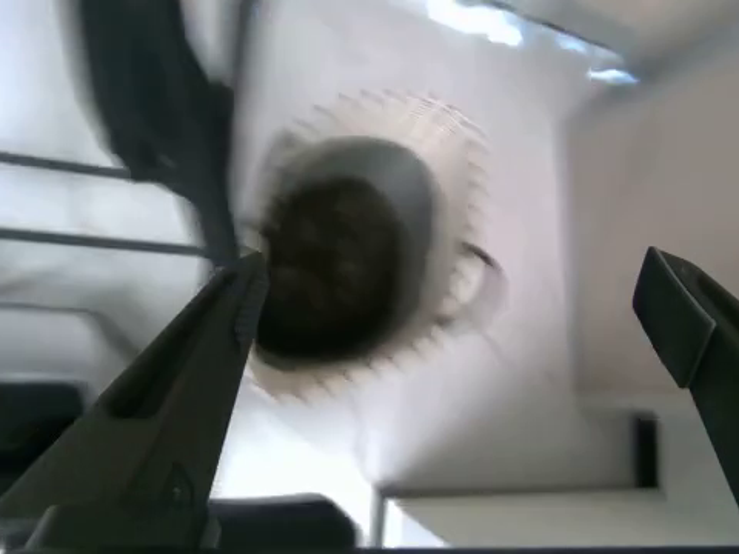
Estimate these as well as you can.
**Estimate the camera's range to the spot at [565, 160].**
136.7 centimetres

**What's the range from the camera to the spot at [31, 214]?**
96.8 centimetres

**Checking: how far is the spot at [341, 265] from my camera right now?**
109.5 centimetres

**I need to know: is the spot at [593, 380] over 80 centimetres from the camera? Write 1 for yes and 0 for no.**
1

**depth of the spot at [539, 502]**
110.9 centimetres

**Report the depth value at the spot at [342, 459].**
108.6 centimetres

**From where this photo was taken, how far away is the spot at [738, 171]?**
94.5 centimetres

